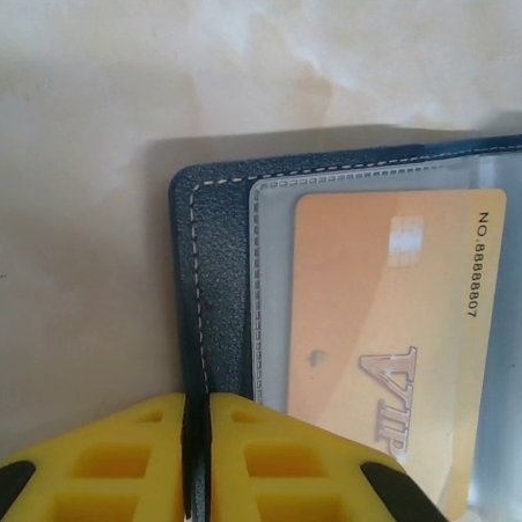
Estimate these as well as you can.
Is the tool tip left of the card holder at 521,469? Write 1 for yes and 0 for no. 1
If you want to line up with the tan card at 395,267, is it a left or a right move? right
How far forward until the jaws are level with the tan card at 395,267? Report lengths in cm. 1.8 cm
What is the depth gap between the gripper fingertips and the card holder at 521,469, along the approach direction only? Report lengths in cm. 2.4 cm
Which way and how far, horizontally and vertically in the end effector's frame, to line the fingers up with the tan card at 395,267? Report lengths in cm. right 4.3 cm, then up 2.5 cm
